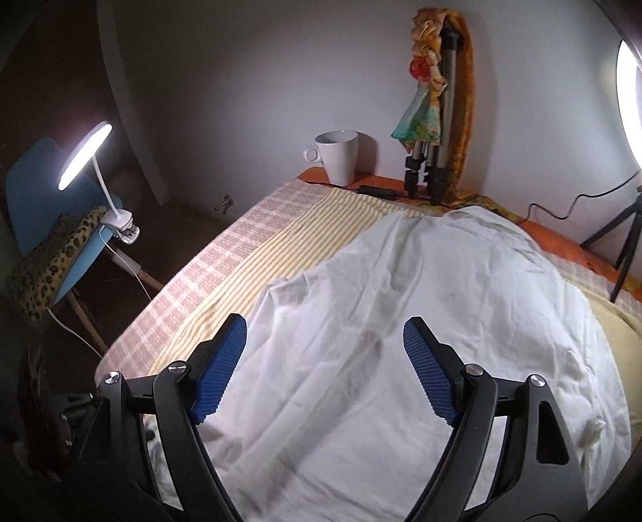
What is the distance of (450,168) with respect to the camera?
0.349m

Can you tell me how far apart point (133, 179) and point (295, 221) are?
52.79 inches

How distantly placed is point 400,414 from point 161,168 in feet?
5.350

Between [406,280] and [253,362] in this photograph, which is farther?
[406,280]

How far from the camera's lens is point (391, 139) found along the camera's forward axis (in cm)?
42.8

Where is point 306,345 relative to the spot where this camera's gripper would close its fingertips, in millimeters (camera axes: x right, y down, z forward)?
(-15, 53, 98)

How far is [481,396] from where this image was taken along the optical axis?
4.9 cm

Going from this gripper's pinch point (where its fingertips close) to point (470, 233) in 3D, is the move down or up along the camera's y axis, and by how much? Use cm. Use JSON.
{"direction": "up", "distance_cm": 6.6}

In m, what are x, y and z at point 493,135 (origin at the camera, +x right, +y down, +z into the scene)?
(0.285, -0.195, 0.300)

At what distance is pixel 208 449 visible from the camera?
16.5 cm

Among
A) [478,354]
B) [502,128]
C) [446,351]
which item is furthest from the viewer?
[502,128]

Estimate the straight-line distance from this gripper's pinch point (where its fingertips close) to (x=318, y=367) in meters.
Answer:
0.113

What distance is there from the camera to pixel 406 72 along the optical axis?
314 mm

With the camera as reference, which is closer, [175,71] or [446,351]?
[446,351]

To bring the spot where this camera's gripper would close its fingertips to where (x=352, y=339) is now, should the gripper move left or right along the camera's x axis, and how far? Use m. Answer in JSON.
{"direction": "right", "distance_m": 0.031}

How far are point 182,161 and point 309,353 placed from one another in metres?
1.158

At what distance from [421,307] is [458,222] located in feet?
0.539

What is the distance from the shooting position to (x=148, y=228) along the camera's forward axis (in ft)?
4.111

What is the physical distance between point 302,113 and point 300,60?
128 millimetres

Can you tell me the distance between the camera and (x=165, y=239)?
3.775ft

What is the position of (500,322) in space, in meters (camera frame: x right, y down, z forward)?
(0.197, 0.077, 0.211)

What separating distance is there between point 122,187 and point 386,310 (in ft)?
4.964

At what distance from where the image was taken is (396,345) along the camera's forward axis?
0.747ft

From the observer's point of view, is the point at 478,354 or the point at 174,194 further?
the point at 174,194

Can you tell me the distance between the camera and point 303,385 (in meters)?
0.204

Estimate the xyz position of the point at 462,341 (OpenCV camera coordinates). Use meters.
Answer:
(0.147, 0.092, 0.215)

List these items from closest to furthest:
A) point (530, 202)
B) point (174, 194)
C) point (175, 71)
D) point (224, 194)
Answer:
point (530, 202)
point (175, 71)
point (224, 194)
point (174, 194)
